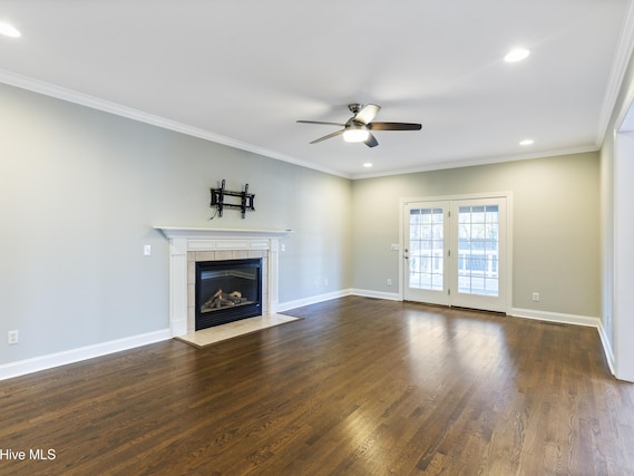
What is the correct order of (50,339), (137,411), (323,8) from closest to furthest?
(323,8), (137,411), (50,339)

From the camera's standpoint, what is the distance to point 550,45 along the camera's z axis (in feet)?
8.13

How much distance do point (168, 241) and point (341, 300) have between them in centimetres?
379

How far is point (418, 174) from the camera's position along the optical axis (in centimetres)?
668

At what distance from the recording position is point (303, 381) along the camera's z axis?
10.0 feet

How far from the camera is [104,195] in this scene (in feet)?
11.9

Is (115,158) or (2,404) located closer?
(2,404)

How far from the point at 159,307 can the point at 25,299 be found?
134cm

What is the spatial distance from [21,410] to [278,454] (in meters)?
2.04

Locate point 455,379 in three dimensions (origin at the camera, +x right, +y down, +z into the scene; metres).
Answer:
(1.29, 1.32, 3.13)

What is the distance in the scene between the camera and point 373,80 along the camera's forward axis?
9.99 ft

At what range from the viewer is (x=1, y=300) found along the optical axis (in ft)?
9.72

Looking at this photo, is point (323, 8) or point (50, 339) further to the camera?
point (50, 339)

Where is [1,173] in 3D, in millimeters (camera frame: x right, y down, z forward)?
(-2867, -587, 2983)

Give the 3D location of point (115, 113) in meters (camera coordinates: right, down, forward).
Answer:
(-2.27, -1.40, 3.70)

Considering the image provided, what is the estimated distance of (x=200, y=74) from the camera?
296 cm

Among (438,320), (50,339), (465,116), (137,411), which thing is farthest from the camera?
(438,320)

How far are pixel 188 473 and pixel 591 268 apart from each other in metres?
5.88

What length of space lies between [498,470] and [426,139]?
4030 millimetres

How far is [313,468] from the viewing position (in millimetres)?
1898

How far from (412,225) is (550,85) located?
151 inches

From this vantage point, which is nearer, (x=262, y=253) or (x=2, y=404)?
(x=2, y=404)

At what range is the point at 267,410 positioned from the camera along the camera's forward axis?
2.54 metres
